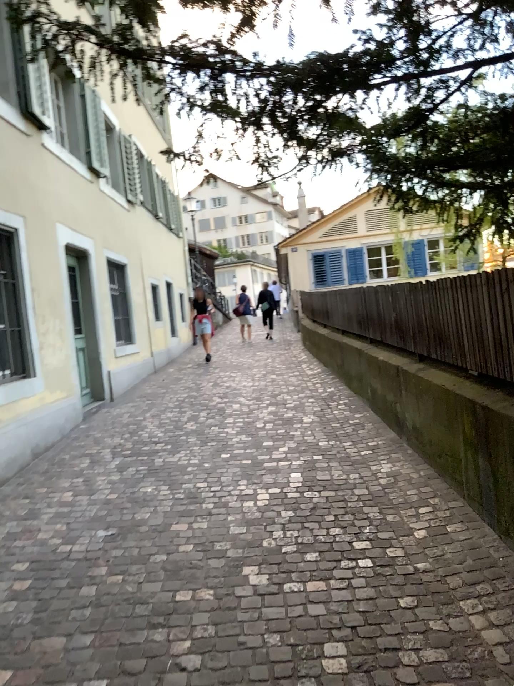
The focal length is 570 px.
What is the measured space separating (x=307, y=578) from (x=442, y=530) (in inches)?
34.2

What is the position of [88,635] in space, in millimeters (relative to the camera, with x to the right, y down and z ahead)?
(-731, 1306, 2486)

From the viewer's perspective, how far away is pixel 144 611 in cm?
265

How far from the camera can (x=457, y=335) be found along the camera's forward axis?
359 centimetres

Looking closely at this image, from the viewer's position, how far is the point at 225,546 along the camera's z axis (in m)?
3.24

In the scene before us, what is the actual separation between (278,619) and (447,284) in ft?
7.31

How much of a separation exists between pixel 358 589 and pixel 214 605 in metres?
0.68

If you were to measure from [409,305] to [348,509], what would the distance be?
1707mm

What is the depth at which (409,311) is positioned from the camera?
4.50 m

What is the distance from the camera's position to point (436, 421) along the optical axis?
3.97 m

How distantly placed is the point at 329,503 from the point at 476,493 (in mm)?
927

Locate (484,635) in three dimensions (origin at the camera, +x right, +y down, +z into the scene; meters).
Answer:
(0.92, 1.20, 2.29)

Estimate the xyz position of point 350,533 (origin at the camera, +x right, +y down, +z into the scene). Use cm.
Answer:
(55, 114, 328)

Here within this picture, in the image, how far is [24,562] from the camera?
10.4ft

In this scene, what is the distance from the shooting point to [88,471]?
474cm

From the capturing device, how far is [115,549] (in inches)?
130

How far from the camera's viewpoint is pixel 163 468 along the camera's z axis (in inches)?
185
